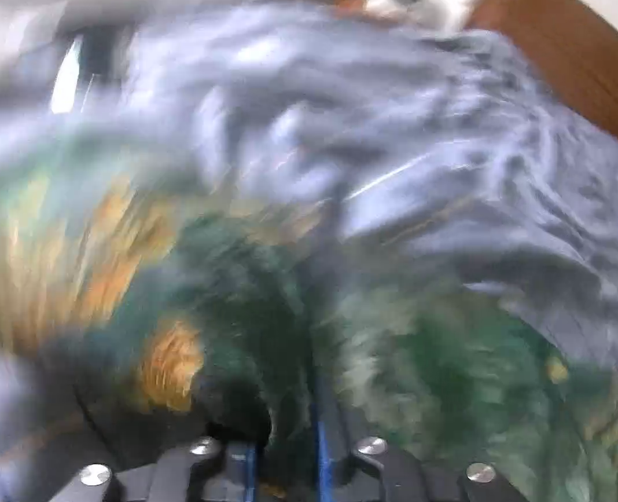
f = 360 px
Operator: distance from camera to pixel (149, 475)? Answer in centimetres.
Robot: 6.4
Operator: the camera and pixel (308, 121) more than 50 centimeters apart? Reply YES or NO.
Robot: NO
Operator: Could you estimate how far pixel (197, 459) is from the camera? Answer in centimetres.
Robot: 6.9
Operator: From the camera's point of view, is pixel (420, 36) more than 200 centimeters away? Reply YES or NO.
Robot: NO
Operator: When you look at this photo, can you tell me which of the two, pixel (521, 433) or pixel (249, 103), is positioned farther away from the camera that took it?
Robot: pixel (249, 103)
